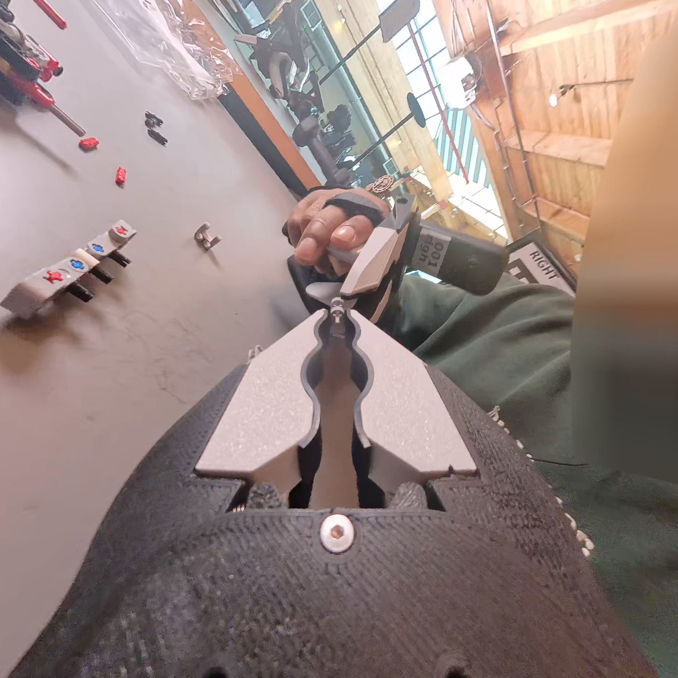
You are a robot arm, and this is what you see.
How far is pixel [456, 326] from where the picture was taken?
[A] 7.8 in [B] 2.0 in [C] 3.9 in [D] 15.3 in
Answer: [D] 15.3 in
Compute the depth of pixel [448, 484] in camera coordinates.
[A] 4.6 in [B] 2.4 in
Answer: [B] 2.4 in
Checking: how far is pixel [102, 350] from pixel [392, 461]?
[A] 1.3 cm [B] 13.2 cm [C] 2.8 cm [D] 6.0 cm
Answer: [B] 13.2 cm
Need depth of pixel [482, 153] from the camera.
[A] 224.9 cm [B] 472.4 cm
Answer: [B] 472.4 cm
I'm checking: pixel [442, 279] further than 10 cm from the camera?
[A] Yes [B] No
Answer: [A] Yes
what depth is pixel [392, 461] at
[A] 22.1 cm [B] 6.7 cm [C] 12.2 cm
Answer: [B] 6.7 cm
